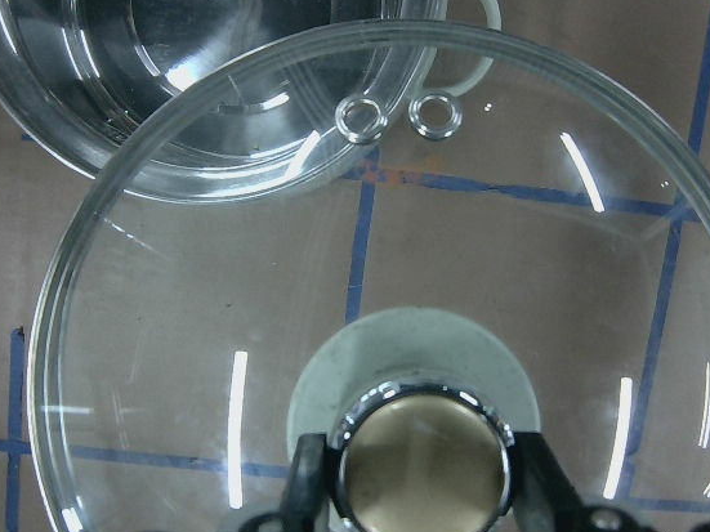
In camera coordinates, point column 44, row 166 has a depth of 17 inches.
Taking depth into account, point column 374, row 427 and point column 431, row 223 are 12 inches apart.
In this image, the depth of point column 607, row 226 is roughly 17 inches.
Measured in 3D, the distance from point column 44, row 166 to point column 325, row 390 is 14 inches.
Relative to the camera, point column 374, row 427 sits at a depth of 6 inches.
